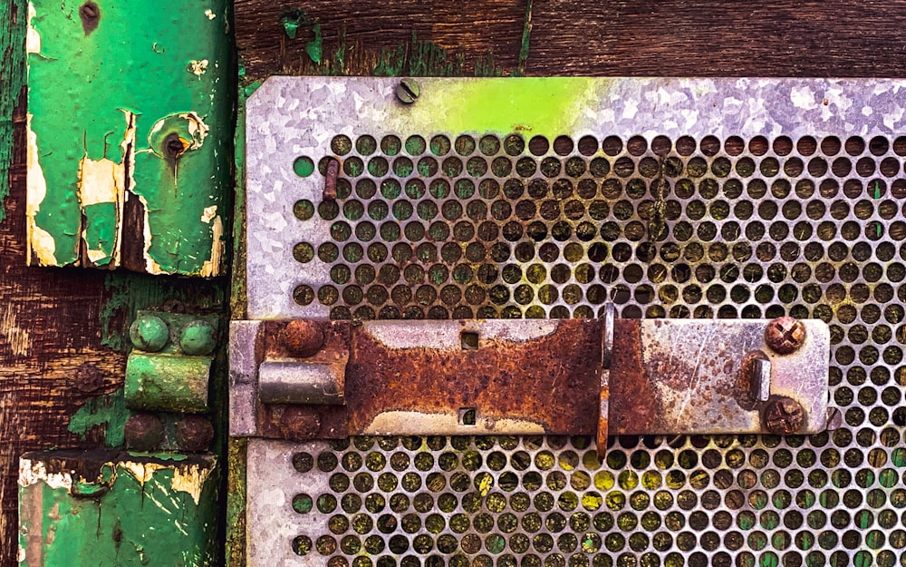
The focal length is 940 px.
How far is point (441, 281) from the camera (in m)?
0.24
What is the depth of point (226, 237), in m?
0.25
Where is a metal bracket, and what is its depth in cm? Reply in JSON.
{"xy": [529, 377], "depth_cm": 23.9}
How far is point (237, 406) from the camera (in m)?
0.24
